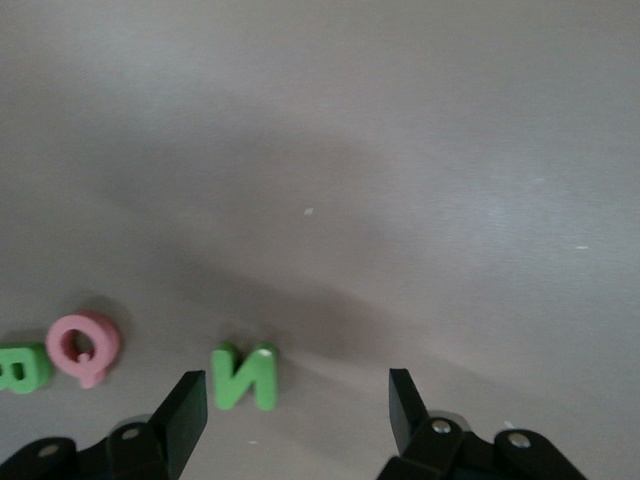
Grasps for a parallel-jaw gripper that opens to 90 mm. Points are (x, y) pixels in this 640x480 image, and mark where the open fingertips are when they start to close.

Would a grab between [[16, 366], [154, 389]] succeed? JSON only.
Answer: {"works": false, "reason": "slips"}

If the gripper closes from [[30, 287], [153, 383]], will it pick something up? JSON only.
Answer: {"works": true}

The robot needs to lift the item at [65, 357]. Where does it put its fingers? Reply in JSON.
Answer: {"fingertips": [[57, 295], [121, 392]]}

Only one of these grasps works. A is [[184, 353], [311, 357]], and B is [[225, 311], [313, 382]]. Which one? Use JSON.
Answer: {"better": "A", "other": "slips"}

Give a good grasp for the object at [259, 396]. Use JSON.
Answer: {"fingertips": [[196, 373], [300, 375]]}

